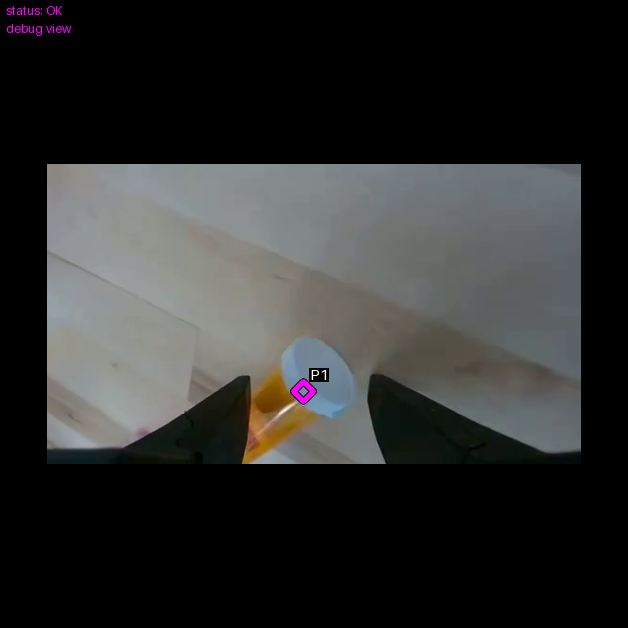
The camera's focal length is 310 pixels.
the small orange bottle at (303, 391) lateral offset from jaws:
0.004 m to the left
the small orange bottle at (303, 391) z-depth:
0.105 m
